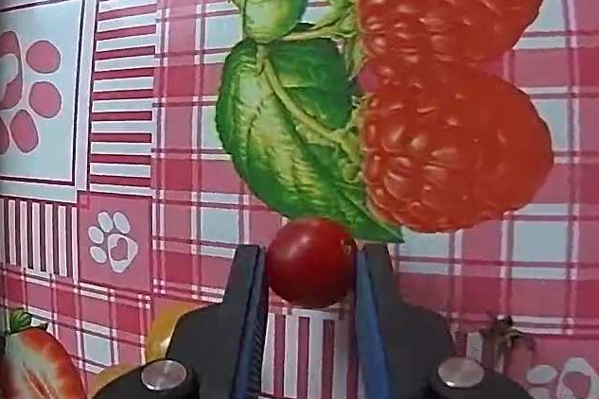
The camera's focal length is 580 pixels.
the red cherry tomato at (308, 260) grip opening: 1.8 cm.
